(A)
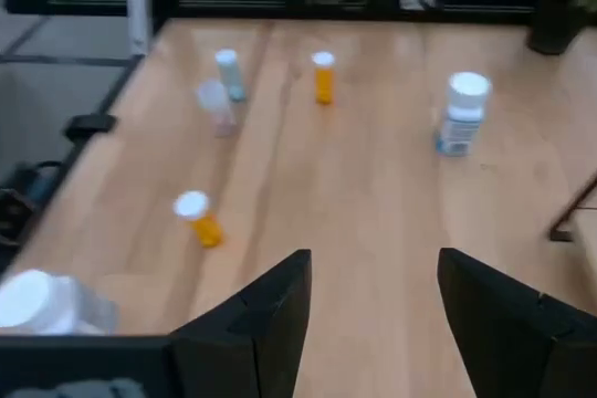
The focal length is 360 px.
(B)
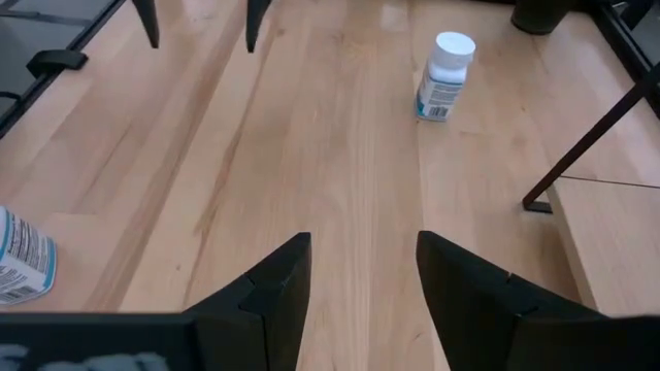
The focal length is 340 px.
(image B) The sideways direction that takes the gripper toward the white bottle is right.
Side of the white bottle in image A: left.
